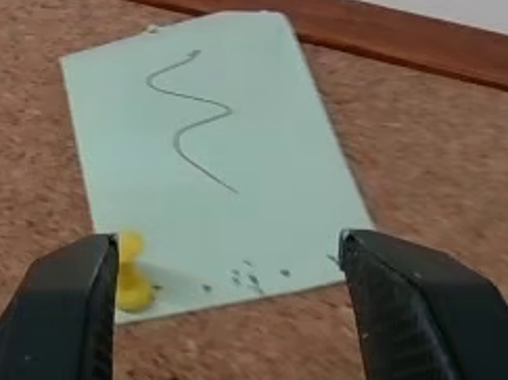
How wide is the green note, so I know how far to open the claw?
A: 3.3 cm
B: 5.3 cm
B
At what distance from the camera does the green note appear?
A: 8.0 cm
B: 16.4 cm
B
